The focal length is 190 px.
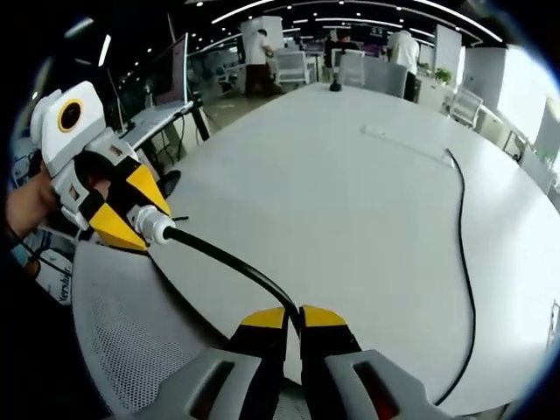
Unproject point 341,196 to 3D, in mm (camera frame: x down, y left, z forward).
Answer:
(-37, -97, 322)

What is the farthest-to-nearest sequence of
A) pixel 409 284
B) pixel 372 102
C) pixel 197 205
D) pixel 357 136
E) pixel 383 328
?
pixel 372 102 > pixel 357 136 > pixel 197 205 > pixel 409 284 > pixel 383 328

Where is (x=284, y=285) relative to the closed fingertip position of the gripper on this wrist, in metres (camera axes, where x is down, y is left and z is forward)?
(0.030, 0.008, 0.111)

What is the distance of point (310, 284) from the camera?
0.234 metres

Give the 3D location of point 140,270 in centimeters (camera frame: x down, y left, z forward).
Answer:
(9.8, 26.8, 24.8)

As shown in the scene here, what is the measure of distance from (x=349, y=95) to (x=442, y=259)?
2.657 ft

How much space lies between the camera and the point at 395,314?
189mm

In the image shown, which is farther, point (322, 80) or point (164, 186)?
point (322, 80)

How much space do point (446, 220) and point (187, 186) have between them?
0.570 metres

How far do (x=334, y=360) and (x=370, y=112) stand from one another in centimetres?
74.0

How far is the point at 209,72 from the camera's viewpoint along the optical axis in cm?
327.1

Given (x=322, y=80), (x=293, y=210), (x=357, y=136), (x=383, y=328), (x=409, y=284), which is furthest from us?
(x=322, y=80)

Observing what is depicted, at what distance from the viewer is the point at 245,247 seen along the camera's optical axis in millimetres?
281

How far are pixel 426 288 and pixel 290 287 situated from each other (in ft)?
0.662

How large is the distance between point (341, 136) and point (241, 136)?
0.295m

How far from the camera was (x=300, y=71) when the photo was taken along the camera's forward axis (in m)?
1.990

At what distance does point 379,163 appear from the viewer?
0.372m

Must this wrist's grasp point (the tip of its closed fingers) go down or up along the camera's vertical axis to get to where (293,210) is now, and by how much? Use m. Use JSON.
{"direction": "up", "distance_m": 0.073}

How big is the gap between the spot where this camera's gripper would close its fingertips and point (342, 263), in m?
0.141

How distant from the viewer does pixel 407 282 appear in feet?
0.694

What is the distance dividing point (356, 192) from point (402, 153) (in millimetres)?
216

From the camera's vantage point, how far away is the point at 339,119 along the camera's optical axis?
1.735 ft

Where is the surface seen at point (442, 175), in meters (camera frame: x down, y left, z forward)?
(-0.104, -0.383, 0.332)

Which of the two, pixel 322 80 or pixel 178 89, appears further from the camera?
pixel 322 80

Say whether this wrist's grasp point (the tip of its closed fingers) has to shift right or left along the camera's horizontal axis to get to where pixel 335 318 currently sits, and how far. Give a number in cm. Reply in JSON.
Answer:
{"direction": "right", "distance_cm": 2.0}

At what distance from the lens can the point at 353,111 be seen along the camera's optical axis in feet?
1.876
